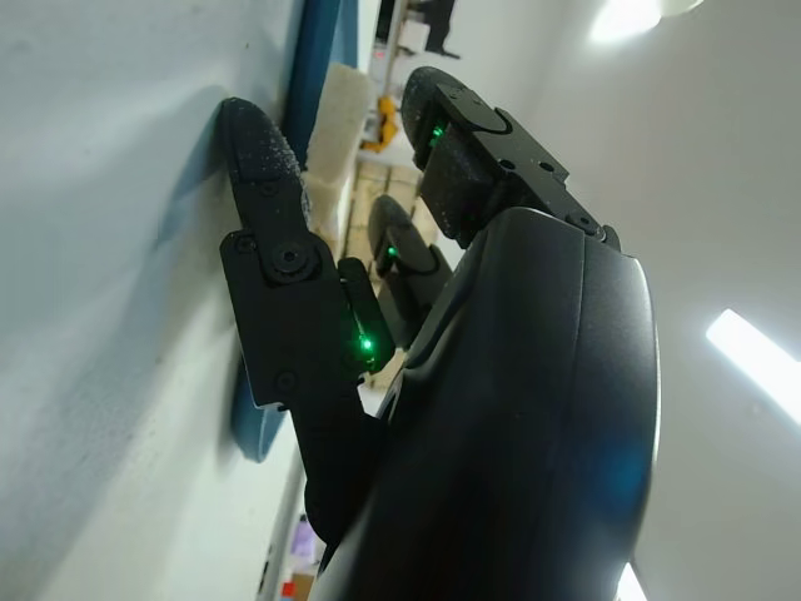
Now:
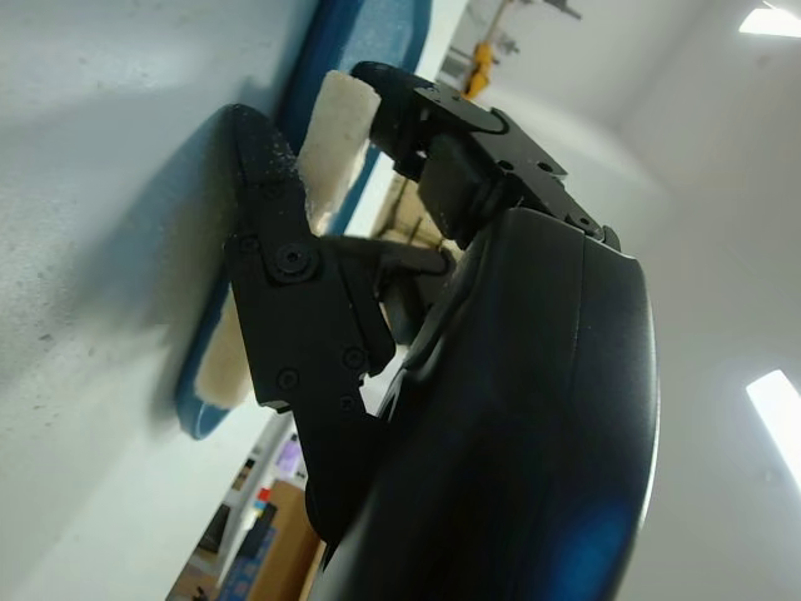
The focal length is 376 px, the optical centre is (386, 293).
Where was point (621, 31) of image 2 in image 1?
[496, 62]
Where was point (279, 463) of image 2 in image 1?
[295, 550]
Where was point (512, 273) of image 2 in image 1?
on the gripper
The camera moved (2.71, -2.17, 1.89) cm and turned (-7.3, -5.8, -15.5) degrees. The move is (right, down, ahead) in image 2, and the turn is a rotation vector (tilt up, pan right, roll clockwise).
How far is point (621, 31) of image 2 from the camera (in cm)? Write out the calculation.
Same point in image 1: (496, 62)
Lens distortion: small
Without the rotation = (496, 62) rotated by (7.3, 5.8, 15.5) degrees = (625, 28)
Parallax in x = 625 - 621 = 4 px, too small to triangulate
Depth by eye: about 320.3 cm
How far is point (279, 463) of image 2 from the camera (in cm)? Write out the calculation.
Same point in image 1: (295, 550)
Lens distortion: small
Without the rotation = (295, 550) rotated by (7.3, 5.8, 15.5) degrees = (286, 455)
Parallax in y = 455 - 463 = -8 px, too small to triangulate
Depth by eye: about 155.7 cm
